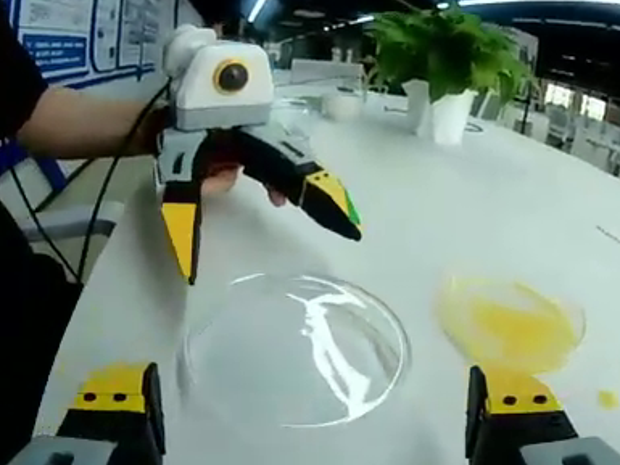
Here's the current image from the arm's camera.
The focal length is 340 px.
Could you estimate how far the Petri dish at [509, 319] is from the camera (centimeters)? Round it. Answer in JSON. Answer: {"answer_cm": 19}
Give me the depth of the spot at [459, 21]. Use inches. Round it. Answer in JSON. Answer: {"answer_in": 20}
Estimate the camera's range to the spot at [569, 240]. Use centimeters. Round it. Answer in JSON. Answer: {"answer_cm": 31}
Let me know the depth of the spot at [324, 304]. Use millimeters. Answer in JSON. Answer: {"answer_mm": 198}
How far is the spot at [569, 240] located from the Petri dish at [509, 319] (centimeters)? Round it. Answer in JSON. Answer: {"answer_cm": 20}
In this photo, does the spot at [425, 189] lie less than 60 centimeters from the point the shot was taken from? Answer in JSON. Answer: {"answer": true}
